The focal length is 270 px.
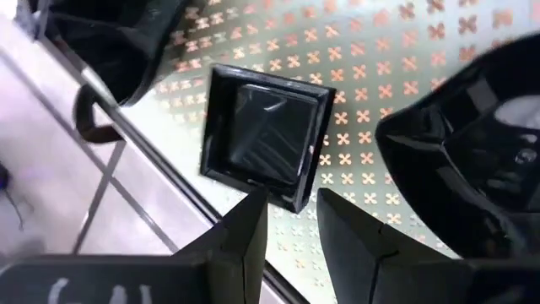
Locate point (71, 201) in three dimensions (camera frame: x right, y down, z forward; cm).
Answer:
(-155.2, 36.4, 209.0)

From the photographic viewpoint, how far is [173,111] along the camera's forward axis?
20.2cm

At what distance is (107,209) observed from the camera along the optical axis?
6.313 feet

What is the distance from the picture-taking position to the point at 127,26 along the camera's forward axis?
189mm

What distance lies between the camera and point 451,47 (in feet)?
0.388

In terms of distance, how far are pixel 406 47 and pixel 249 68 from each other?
85 mm

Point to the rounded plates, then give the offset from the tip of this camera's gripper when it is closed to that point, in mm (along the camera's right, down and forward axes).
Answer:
(472, 169), offset (69, -13, -3)

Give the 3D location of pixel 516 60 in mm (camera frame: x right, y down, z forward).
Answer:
(86, -33, 95)

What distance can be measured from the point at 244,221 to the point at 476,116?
3.84 inches

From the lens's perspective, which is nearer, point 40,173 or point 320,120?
point 320,120

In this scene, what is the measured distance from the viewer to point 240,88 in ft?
0.500

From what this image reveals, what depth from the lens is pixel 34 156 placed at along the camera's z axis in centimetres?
216.5

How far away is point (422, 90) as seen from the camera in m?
0.127

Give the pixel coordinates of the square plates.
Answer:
(262,134)

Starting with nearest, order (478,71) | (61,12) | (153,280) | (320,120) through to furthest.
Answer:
(153,280)
(478,71)
(320,120)
(61,12)

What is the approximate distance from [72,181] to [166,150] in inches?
90.73

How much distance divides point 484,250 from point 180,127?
0.617ft

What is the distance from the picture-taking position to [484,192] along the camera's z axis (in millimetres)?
106

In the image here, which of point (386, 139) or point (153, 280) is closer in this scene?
point (153, 280)
